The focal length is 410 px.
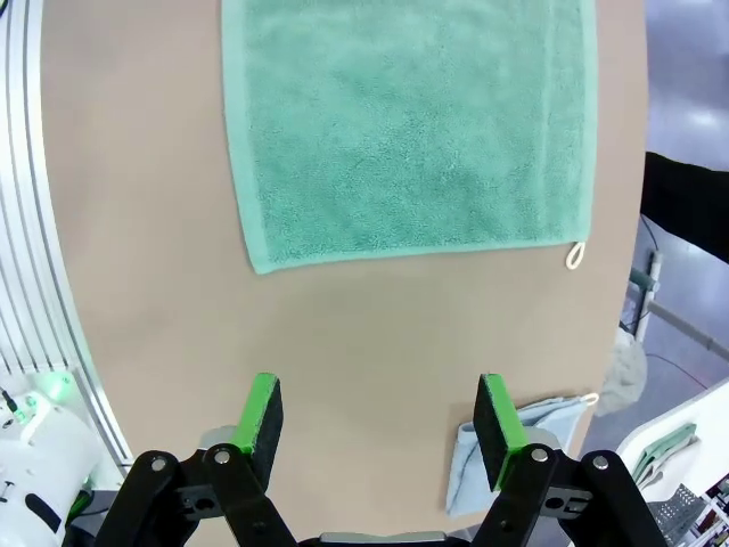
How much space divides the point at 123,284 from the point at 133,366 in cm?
8.3

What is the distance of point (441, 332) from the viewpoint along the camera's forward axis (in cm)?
39.7

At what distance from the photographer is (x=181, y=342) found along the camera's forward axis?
344mm

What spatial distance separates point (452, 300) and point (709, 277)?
7.718 ft

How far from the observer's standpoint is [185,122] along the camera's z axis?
0.918 ft

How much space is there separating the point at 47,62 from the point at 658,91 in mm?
1973

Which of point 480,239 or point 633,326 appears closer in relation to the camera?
point 480,239

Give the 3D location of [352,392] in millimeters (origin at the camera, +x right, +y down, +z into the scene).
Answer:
(-13, 110, 400)

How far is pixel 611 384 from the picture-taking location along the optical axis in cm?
109.6

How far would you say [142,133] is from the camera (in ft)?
0.901

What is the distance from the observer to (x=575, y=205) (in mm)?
378

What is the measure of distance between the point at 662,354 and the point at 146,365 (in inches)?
96.88

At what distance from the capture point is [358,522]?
1.584 ft

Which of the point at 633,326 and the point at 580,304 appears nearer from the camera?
the point at 580,304

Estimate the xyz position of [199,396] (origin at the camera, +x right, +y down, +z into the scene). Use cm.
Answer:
(-16.0, 11.0, 36.7)

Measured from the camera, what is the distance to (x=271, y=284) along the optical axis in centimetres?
34.3

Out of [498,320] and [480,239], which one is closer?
[480,239]

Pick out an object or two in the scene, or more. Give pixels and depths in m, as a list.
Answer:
- towel (410, 127): 0.318 m
